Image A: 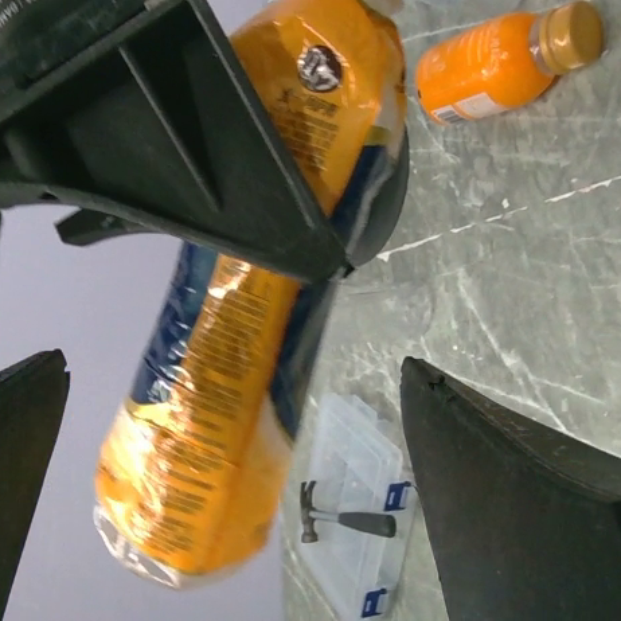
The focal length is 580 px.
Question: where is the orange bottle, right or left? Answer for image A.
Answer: right

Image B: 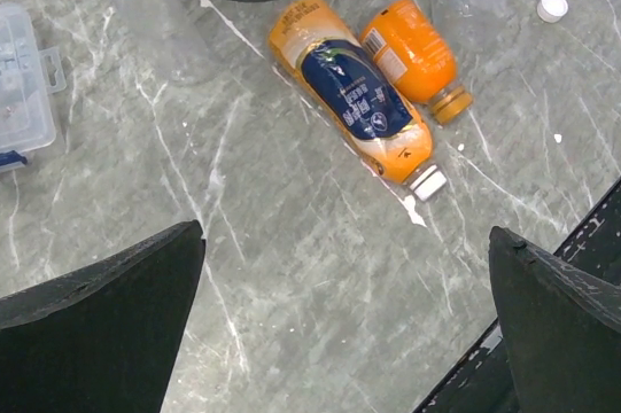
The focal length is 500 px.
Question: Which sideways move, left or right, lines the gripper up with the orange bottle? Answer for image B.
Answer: right

